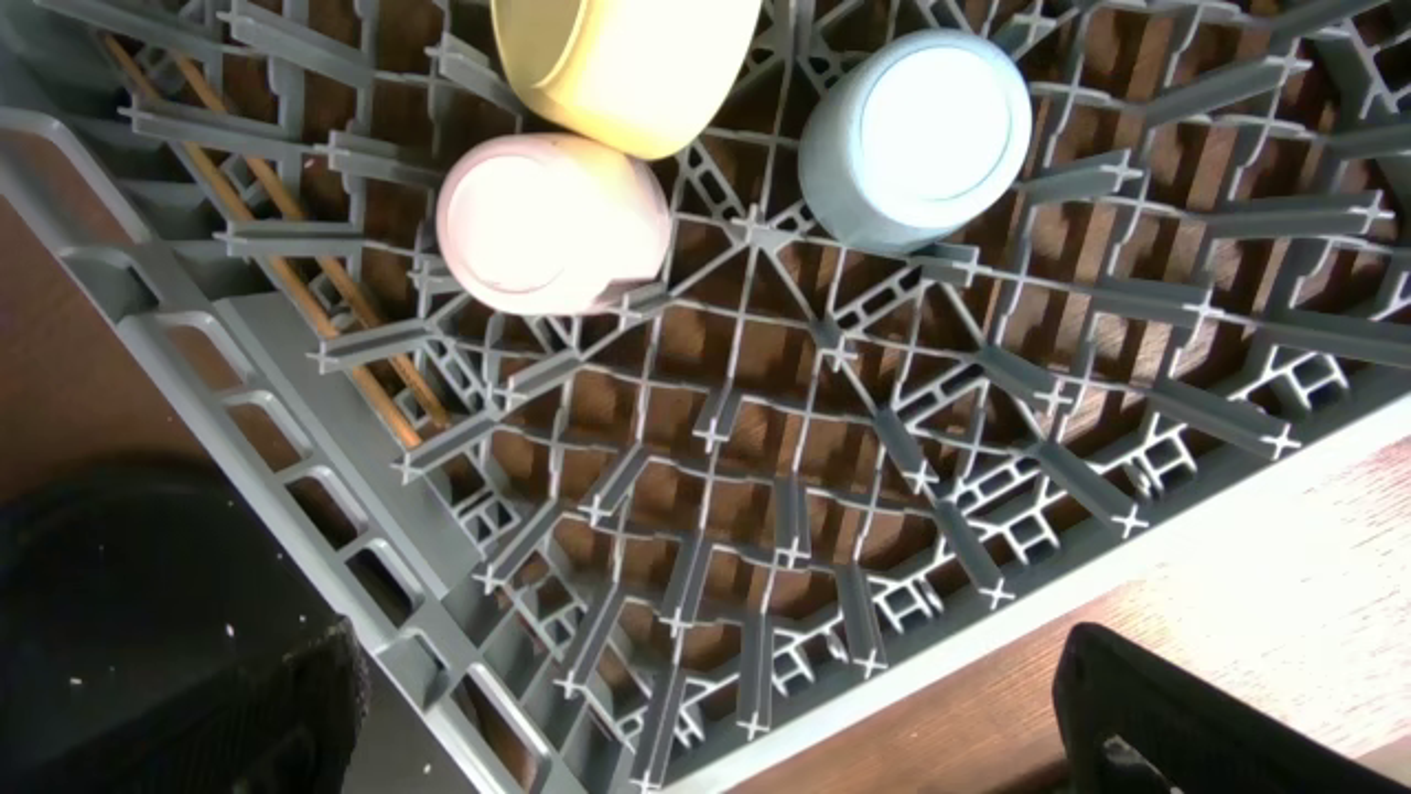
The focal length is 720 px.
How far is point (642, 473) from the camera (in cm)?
36.0
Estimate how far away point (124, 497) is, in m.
0.39
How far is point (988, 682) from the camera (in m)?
0.37
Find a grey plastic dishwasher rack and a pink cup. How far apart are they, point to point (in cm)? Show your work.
Grey plastic dishwasher rack: at (472, 627), depth ~ 33.1 cm
Pink cup: at (552, 206), depth ~ 23.1 cm
Gap across the image ~ 17.8 cm
Depth gap = 33.1 - 23.1 = 10.0 cm
Straight-line distance = sqrt(gap across the image**2 + depth gap**2) = sqrt(17.8**2 + 10.0**2) = 20.4 cm
